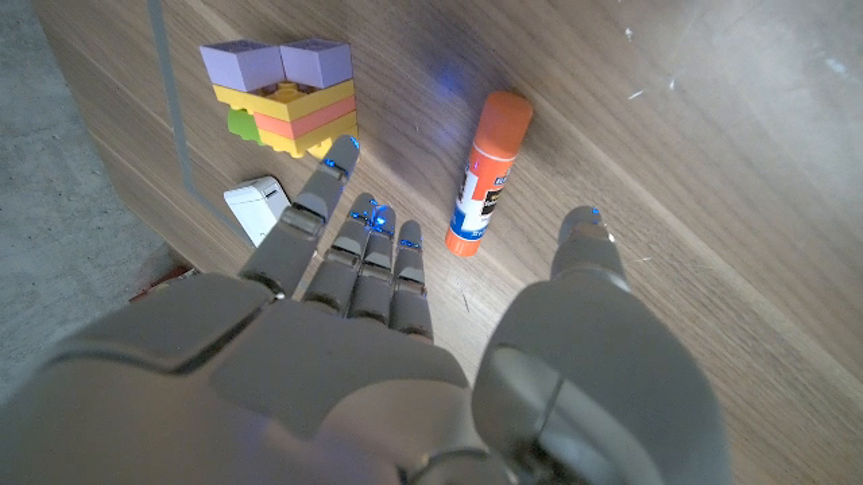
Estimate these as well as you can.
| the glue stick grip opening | 0.025 meters |
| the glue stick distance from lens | 0.181 meters |
